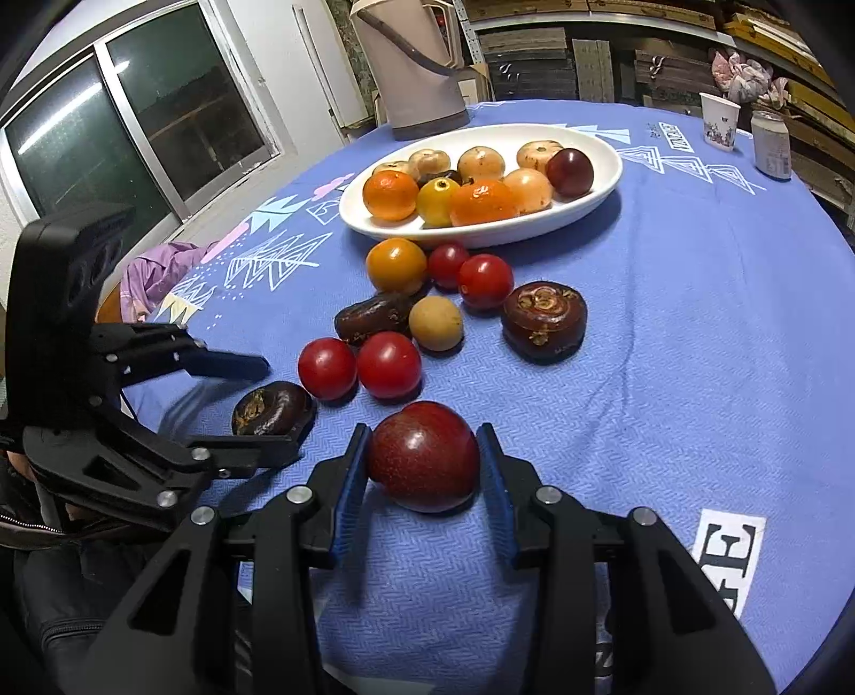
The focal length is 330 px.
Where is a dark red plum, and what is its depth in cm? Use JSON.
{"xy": [424, 456], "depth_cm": 9.7}
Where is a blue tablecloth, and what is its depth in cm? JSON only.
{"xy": [668, 342], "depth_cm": 13.0}
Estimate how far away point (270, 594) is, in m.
0.044
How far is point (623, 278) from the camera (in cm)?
16.7
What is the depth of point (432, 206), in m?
0.217
